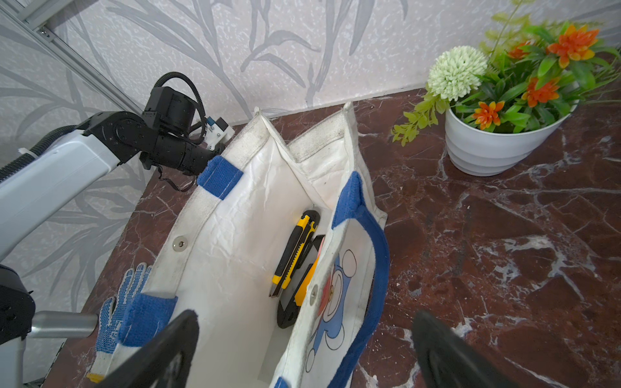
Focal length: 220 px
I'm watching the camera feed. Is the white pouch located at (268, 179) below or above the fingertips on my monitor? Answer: In the camera image, the white pouch located at (268, 179) is above the fingertips.
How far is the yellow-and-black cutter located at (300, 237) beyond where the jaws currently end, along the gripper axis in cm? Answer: 25.5cm from the fingertips.
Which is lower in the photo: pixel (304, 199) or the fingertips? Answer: In the photo, the fingertips appear lower than pixel (304, 199).
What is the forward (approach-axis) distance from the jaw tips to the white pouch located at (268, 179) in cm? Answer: Looks like 20.6cm.
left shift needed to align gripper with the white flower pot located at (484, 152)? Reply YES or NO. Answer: NO
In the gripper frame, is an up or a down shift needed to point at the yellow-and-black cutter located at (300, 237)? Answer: Move the gripper down.
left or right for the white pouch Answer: Should be left.
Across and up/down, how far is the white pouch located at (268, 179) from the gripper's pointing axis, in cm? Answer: You'd move 4.8cm left and 2.4cm down.
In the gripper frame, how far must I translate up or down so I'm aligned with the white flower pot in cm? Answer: Target offset 0.4cm up.
